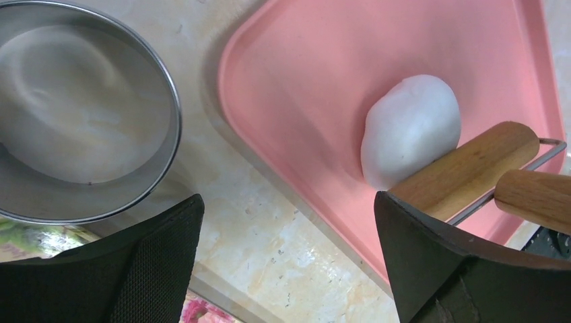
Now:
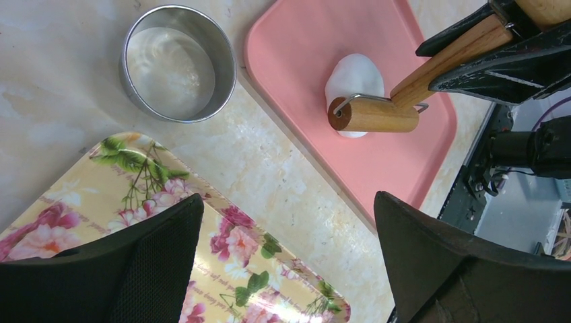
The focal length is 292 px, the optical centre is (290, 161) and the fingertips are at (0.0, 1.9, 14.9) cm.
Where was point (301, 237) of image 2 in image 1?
[299, 318]
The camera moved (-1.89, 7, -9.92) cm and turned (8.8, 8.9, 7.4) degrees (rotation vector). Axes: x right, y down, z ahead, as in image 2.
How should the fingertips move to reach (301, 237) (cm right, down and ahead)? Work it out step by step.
Same point in image 1: (299, 318)
Lens distortion: small
Without the rotation = (299, 318) rotated by (-8.8, -8.9, -7.4) degrees = (278, 382)
Parallax in y = 382 - 237 = 145 px
Pixels from centre = 382 - 161 = 221 px
Depth = (focal length * move down - pixels from centre * move ahead) / parallax = (292 * 7 - 221 * (-9.92)) / 145 = (2044 - (-2192.32)) / 145 = 4236.32 / 145 = 29.2 cm
Right of the camera = (x - centre x) * depth / focal length = (301 - 290) * 29.2 / 292 = 1.1 cm
Down from the camera = (y - centre y) * depth / focal length = (237 - 161) * 29.2 / 292 = 7.6 cm
Offset = (right, down, depth) - fingertips = (1.1, 7.6, 29.2) - (0.0, 1.9, 14.9) = (1.1, 5.7, 14.3) cm
Would closing now pinch that exact spot? no
